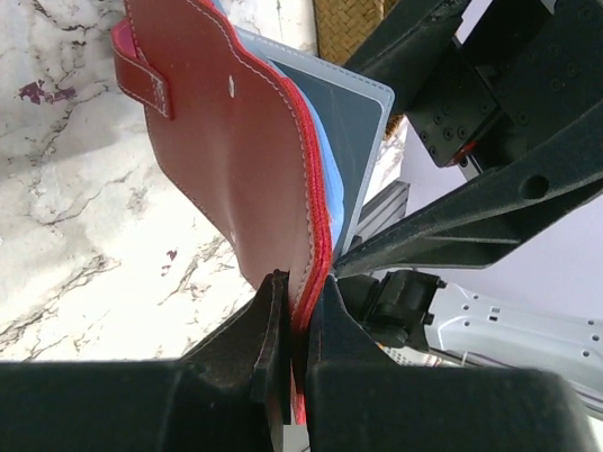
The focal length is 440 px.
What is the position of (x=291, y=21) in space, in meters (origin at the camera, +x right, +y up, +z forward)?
(-0.007, 0.160, 0.346)

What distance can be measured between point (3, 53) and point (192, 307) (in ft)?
0.692

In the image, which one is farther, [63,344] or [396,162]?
[396,162]

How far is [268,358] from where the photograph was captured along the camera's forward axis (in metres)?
0.078

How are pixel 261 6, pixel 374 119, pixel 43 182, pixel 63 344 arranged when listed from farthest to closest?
pixel 261 6 → pixel 63 344 → pixel 43 182 → pixel 374 119

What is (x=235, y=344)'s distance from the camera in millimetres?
86

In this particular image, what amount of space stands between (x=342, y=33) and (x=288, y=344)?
323mm

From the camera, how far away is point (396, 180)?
0.777 m

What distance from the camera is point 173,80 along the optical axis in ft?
0.549

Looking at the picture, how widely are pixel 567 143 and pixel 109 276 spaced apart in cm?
24.0

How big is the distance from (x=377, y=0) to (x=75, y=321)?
11.89 inches

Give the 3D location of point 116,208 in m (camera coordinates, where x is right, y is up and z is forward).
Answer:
(-0.103, 0.010, 0.251)

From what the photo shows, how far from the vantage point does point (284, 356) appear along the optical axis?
0.096m

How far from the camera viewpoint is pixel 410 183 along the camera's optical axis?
0.790 metres

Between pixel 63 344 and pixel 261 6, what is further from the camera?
pixel 261 6

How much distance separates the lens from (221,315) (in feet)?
1.252

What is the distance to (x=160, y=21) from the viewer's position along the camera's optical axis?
0.156 meters

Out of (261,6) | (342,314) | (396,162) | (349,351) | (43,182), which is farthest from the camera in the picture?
(396,162)

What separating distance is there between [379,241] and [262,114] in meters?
0.071

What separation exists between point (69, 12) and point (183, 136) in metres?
0.080

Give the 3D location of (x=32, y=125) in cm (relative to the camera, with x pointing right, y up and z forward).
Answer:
(-11.8, 4.4, 19.8)

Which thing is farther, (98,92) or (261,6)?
(261,6)

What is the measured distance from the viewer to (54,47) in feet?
0.645
